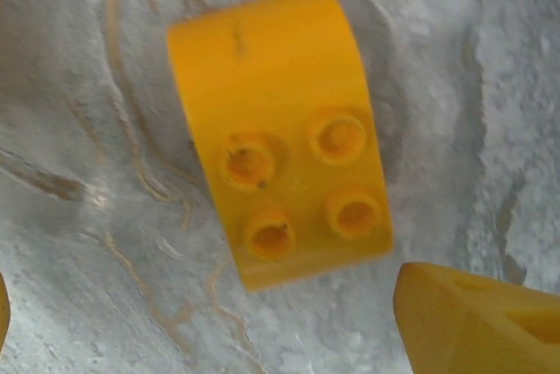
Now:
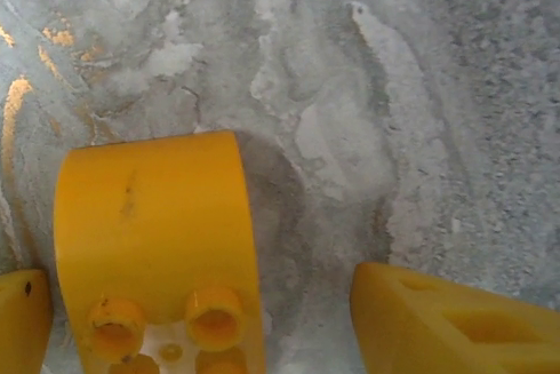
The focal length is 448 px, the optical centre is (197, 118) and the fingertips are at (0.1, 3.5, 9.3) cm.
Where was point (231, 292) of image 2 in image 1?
[348, 111]
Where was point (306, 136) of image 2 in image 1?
out of view
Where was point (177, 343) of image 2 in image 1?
[303, 167]
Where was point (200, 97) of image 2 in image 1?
out of view
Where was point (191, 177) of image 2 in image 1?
[291, 16]
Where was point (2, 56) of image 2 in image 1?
out of view
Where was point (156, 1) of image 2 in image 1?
out of view
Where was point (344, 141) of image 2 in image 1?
out of view
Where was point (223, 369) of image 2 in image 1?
[350, 183]
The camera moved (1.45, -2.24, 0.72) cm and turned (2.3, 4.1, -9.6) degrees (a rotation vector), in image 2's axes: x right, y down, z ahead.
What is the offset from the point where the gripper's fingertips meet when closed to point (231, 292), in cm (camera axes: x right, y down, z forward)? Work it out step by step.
Match in image 1: (348, 111)
Lens distortion: small
With the camera's turn undone = (348, 111) rotated by (-2.3, -4.1, 9.6) degrees = (311, 151)
Disparity in y = 151 - 292 = -141 px
Pixels from centre = 151 - 118 = 33 px
Depth = (focal length * move down - pixels from centre * move ahead) / disparity = (448 * (-2.24) - 33 * 0.72) / (-141) = (-1003.52 - 23.76) / (-141) = -1027.28 / (-141) = 7.3 cm
Right of the camera = (x - centre x) * depth / focal length = (231 - 197) * 7.3 / 448 = 0.6 cm
Down from the camera = (y - centre y) * depth / focal length = (292 - 118) * 7.3 / 448 = 2.8 cm
Offset = (right, down, depth) - fingertips = (0.6, 2.8, 7.3) - (0.1, 3.5, 9.3) = (0.5, -0.7, -2.0) cm
Would closing now pinch that exact spot? maybe
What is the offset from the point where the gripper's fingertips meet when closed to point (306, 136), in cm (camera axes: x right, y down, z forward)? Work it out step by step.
Match in image 1: out of view, so can't triangulate
Depth by eye ~ 8.5 cm
Right of the camera = (x - centre x) * depth / focal length = (306 - 197) * 8.5 / 448 = 2.1 cm
Down from the camera = (y - centre y) * depth / focal length = (136 - 118) * 8.5 / 448 = 0.3 cm
Offset = (right, down, depth) - fingertips = (2.1, 0.3, 8.5) - (0.1, 3.5, 9.3) = (2.0, -3.2, -0.8) cm
Would closing now pinch that exact spot? no
